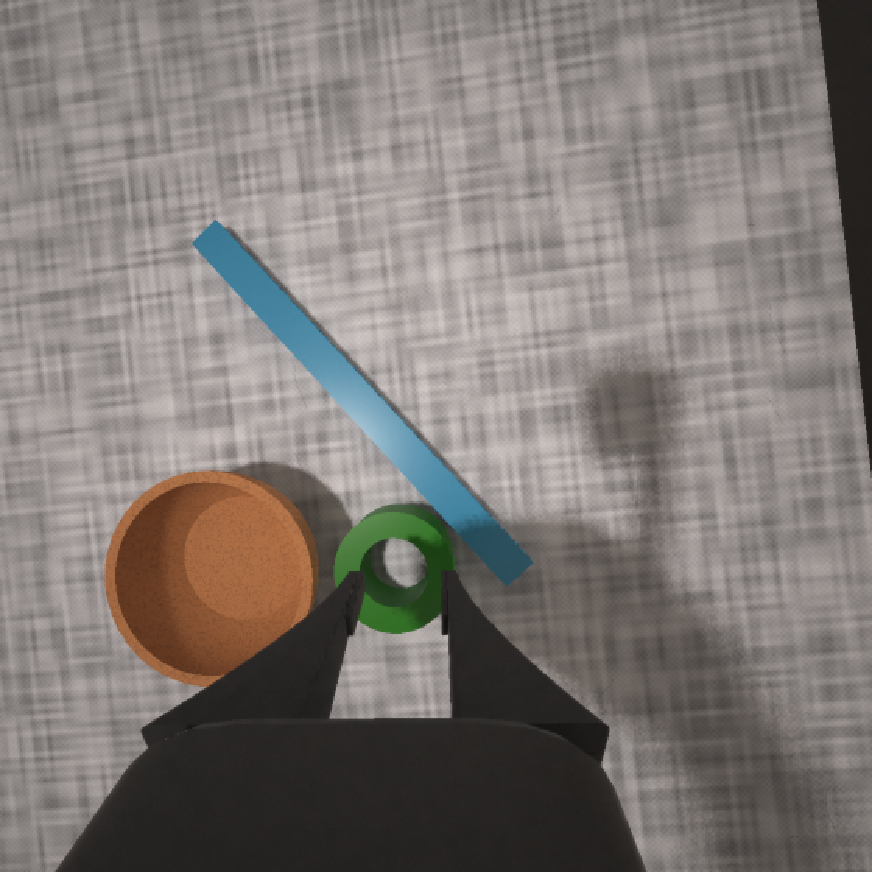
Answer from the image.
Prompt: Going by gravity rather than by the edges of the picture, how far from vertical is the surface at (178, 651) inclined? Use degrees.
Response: 12

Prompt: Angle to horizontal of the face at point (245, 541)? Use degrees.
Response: 0

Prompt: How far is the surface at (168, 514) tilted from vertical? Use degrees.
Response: 26

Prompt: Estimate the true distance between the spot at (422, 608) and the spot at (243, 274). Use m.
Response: 0.186

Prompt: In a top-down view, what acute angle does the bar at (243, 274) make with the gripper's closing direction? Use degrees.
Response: 48

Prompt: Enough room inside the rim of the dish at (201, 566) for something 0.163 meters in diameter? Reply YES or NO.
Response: NO

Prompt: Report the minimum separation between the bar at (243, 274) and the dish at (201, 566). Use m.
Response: 0.047

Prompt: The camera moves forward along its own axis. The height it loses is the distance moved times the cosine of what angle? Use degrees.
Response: 3

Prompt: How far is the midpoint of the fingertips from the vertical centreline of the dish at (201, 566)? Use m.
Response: 0.092

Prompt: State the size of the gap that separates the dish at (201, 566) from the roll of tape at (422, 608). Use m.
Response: 0.007

